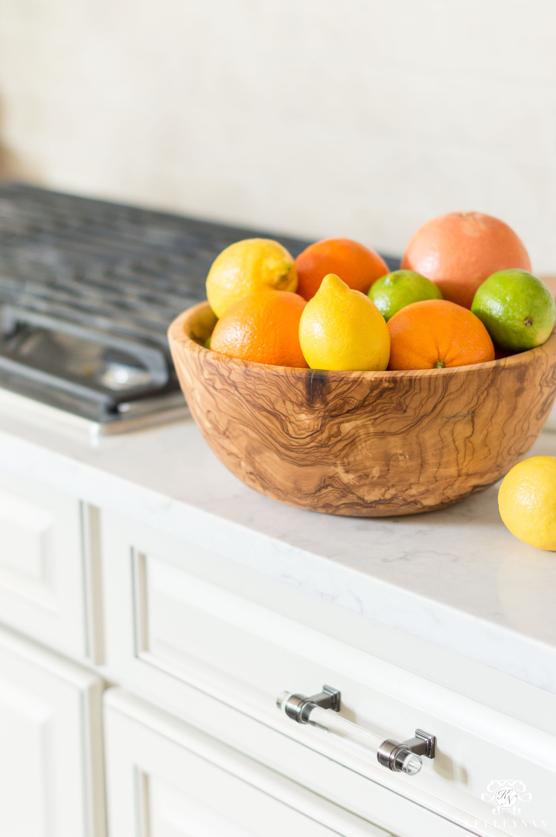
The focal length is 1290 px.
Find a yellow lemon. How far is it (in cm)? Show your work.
Location: (343, 330)
Edge pixels: (313, 296), (379, 368)
Apparent span = sqrt((379 - 313)^2 + (368 - 296)^2) = 98 px
True span: about 6.7 cm
Distance = focal length * true span / apparent span = 1290 * 6.7 / 98 = 88.2 cm
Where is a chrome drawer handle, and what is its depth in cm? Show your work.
Location: (341, 725)
Edge pixels: (279, 696), (433, 757)
Apparent span = sqrt((433 - 279)^2 + (757 - 696)^2) = 166 px
True span: about 11.6 cm
Distance = focal length * true span / apparent span = 1290 * 11.6 / 166 = 90.1 cm
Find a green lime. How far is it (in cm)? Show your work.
Location: (515, 309)
Edge pixels: (485, 280), (547, 339)
Apparent span = sqrt((547 - 485)^2 + (339 - 280)^2) = 86 px
True span: about 6.2 cm
Distance = focal length * true span / apparent span = 1290 * 6.2 / 86 = 93.0 cm
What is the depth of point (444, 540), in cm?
92.8
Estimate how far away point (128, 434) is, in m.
1.108
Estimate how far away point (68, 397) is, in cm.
115.8
